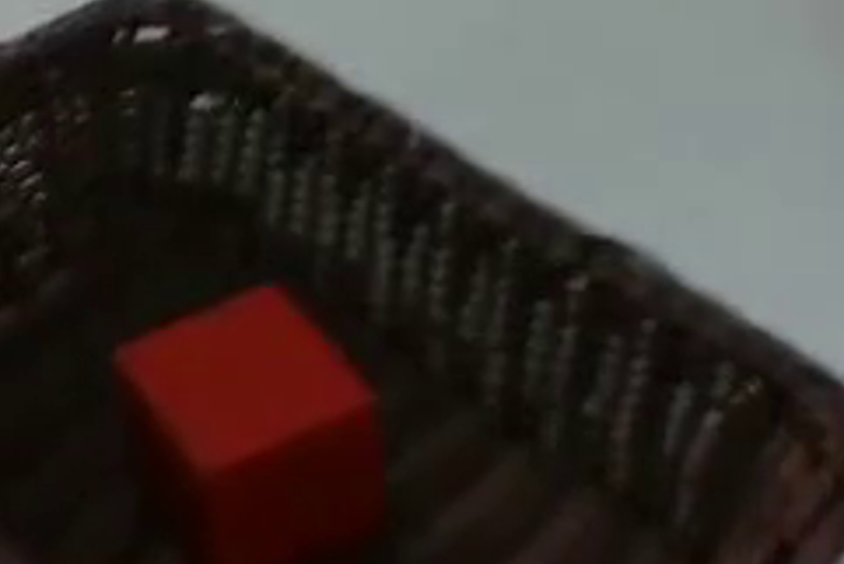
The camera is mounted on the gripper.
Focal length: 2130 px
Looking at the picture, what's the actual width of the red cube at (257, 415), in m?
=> 0.054 meters
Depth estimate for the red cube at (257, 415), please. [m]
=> 0.516 meters
